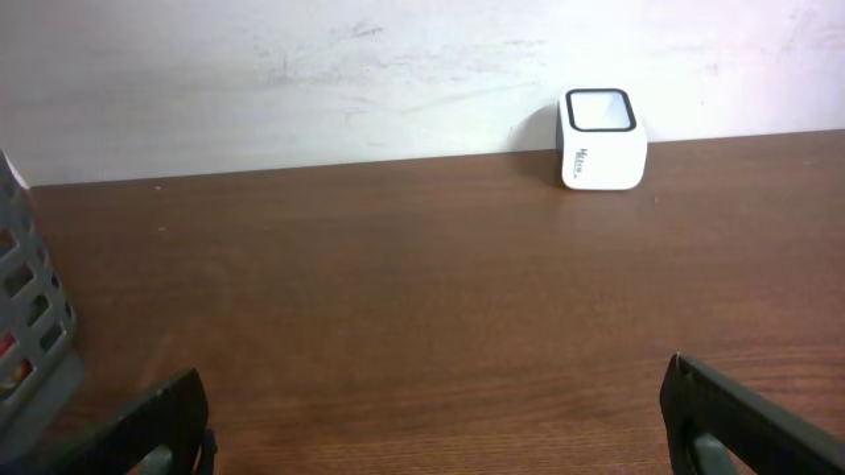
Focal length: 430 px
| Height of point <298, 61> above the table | 13.9 centimeters |
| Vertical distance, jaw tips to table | 16.2 centimeters |
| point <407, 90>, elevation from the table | 9.4 centimeters |
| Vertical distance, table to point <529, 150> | 0.0 centimeters |
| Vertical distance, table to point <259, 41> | 16.6 centimeters |
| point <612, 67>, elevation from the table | 10.8 centimeters |
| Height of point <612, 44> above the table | 13.7 centimeters |
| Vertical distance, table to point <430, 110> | 6.5 centimeters |
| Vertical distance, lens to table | 24.2 centimeters |
